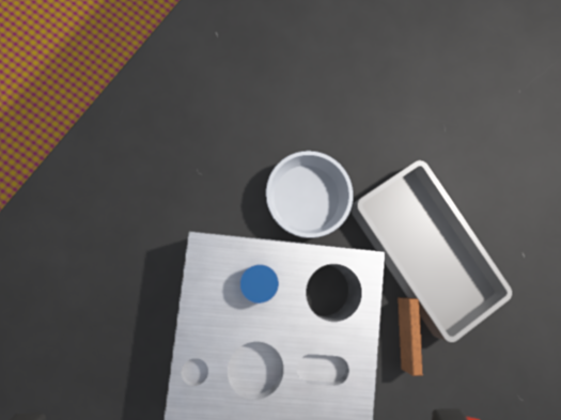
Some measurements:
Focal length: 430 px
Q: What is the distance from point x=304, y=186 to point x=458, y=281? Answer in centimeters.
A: about 15.6 cm
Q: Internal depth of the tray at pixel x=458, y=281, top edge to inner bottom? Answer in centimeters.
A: about 1.9 cm
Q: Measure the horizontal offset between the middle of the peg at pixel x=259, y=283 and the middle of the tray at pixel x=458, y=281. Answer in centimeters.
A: about 14.7 cm
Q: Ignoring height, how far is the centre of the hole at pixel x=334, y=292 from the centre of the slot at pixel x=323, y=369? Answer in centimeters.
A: about 5.5 cm
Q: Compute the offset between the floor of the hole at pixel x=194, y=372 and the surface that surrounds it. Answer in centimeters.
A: about 0.8 cm
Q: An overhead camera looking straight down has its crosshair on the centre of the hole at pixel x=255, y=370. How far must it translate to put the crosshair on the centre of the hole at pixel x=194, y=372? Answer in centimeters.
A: about 4.2 cm
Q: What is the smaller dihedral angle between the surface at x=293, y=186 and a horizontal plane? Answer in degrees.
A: about 0°
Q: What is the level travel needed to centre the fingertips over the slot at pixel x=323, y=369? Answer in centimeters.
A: about 7.1 cm
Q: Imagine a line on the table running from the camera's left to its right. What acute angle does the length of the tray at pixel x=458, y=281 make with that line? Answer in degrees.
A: about 56°
